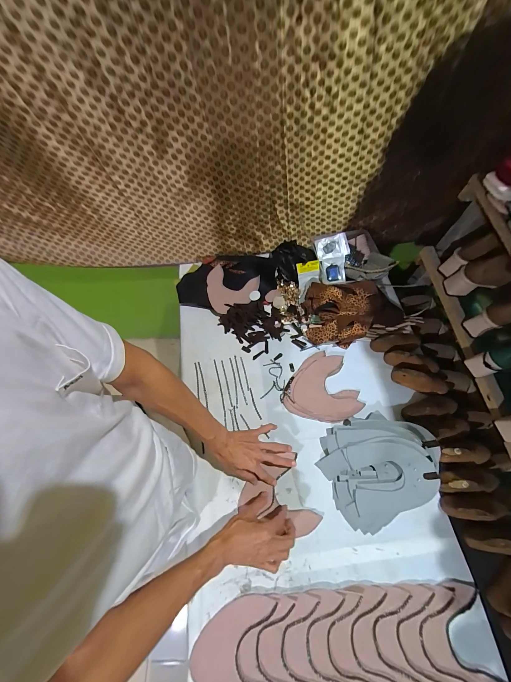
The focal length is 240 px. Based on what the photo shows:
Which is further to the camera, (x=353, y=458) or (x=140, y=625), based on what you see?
(x=353, y=458)

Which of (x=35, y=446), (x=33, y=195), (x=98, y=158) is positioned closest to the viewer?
(x=35, y=446)

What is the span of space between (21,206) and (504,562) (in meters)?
1.54

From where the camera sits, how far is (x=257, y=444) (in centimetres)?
54.6

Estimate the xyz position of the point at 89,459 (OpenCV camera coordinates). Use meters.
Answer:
(-0.171, 0.122, 0.251)

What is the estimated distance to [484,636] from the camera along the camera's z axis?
1.507ft

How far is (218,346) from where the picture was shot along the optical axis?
2.341 ft

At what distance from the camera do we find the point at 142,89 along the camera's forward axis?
0.51m

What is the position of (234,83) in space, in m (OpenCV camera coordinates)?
(-0.043, -0.531, 0.500)

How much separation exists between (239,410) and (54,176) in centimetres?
80.9

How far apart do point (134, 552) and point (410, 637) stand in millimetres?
553

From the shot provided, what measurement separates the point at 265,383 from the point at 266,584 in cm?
41.9

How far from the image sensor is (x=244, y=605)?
0.48 m

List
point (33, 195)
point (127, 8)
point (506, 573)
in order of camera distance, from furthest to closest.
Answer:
point (33, 195) > point (506, 573) > point (127, 8)

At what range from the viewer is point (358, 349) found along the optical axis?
27.82 inches

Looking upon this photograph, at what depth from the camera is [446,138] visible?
636 millimetres

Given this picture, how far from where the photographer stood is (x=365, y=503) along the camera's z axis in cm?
51.9

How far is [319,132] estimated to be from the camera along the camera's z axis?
2.006 feet

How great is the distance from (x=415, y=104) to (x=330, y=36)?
0.26 m

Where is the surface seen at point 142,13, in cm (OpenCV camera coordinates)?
(-19.6, -56.6, 42.0)

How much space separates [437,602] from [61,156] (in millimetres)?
1297

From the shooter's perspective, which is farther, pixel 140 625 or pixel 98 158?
pixel 98 158

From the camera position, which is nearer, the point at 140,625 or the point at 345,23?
the point at 140,625
